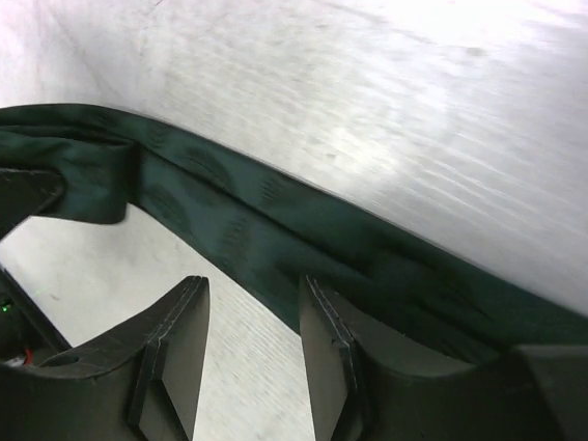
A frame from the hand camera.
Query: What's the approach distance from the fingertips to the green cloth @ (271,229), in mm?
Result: 28mm
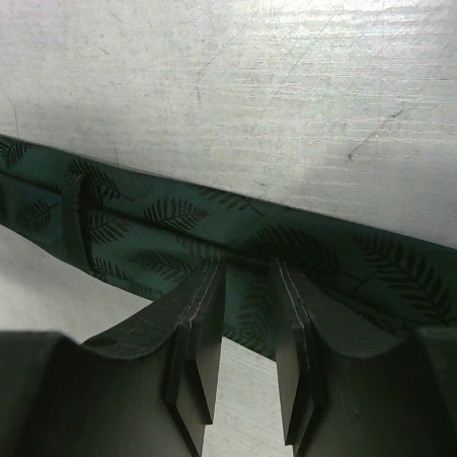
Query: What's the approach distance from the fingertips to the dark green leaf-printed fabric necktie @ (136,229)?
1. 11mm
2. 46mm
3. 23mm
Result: 3.
